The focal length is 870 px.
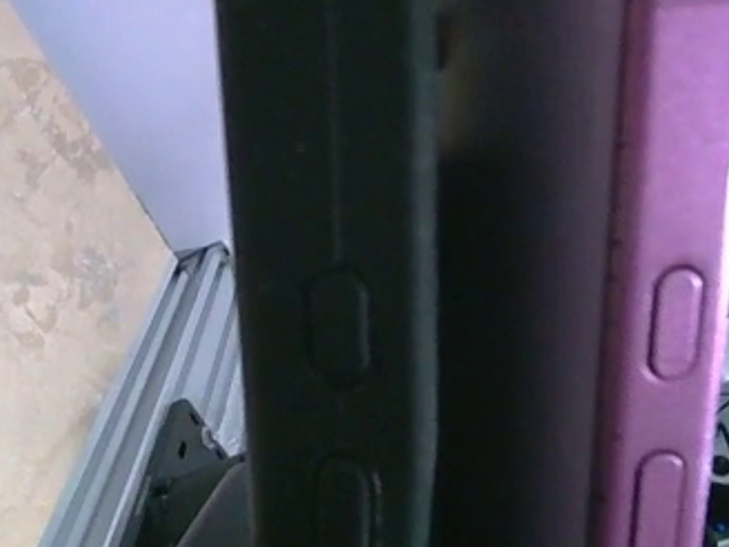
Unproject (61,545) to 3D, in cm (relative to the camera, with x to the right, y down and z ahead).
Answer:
(-15.3, 13.7, 43.7)

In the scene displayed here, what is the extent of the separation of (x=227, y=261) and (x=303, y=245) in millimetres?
763

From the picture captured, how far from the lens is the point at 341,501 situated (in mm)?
56

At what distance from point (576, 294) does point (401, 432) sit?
0.046ft

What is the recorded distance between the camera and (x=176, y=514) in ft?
1.659

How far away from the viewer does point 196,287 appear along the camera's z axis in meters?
0.726

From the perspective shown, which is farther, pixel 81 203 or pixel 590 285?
pixel 81 203

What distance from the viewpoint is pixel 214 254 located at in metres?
0.781

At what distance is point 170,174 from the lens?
0.747 metres

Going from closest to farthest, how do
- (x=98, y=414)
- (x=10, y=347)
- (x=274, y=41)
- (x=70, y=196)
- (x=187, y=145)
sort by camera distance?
(x=274, y=41) → (x=10, y=347) → (x=98, y=414) → (x=70, y=196) → (x=187, y=145)

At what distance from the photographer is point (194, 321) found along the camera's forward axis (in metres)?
0.690

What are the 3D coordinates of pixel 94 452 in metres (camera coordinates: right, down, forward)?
(-0.155, 0.102, 0.495)

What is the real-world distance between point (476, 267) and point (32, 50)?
0.620 meters

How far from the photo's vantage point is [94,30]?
68.0cm

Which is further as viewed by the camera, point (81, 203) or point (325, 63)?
point (81, 203)

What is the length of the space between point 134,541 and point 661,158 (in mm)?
491

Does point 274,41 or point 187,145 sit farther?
point 187,145

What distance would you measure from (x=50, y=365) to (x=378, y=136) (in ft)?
1.563

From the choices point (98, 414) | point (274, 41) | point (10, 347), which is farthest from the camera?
point (98, 414)

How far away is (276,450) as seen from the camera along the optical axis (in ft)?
0.183

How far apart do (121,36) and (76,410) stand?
1.089ft

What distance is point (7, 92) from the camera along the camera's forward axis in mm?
555

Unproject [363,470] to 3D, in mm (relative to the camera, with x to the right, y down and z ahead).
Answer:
(0, 12, 55)
